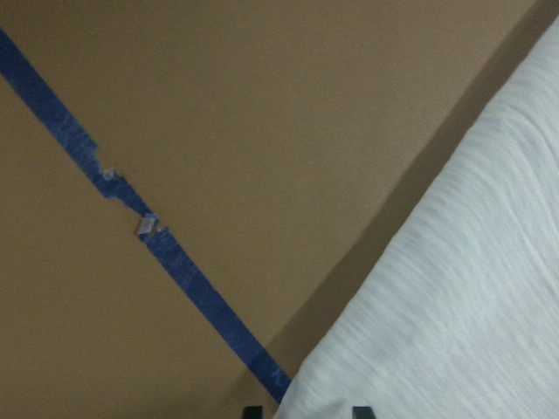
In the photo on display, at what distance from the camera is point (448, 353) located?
0.184 meters

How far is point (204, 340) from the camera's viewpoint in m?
0.165

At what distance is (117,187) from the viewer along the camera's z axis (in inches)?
6.07

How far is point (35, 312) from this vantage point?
15.1 centimetres

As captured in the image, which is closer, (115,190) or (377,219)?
(115,190)

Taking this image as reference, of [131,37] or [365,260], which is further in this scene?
[365,260]

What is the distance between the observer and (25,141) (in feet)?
0.480

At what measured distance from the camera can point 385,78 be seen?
174 millimetres

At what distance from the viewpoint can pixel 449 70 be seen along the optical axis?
180 mm

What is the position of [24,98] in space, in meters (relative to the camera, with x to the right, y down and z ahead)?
(-0.092, -0.041, 0.145)

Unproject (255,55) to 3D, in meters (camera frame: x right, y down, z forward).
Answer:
(-0.010, -0.062, 0.162)

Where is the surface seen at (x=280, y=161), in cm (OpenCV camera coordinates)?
(0.0, -2.1, 16.7)

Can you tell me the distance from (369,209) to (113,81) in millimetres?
114

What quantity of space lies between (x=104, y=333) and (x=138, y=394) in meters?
0.028

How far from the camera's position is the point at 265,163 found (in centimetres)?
16.5

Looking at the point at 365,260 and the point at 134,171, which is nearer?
the point at 134,171

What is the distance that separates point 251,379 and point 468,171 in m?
0.131

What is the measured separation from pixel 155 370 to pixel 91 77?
0.115 metres

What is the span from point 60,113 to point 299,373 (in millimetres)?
138

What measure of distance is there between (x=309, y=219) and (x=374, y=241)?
0.031 m

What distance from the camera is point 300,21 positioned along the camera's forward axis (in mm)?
165
